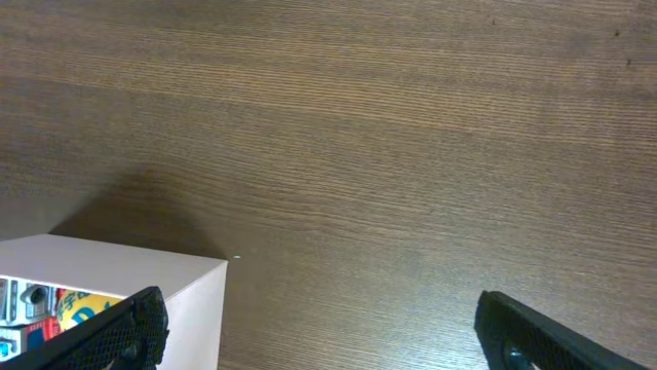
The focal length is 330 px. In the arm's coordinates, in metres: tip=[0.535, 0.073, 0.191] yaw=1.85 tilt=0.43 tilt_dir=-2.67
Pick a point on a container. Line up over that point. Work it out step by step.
Container: pixel (122, 283)
Going straight down, the gripper lands at: (346, 223)
Gap right in the image: about -0.149 m
Gap up in the image: about -0.034 m
Image right, in the arm's axes = (cos(yaw), sin(yaw)) = (cos(1.85), sin(1.85)) = (-0.276, 0.961)
Image up, in the arm's axes = (-sin(yaw), cos(yaw)) = (-0.961, -0.276)
Move = gap right * image right + gap up * image up = -0.149 * (-0.276, 0.961) + (-0.034) * (-0.961, -0.276) = (0.074, -0.134) m
New position = tip + move = (0.535, 0.073) + (0.074, -0.134) = (0.609, -0.061) m
Distance to move = sqrt(0.074^2 + (-0.134)^2) = 0.153 m
Lined up to begin with (within 0.02 m)? 0.153 >= 0.02, so no
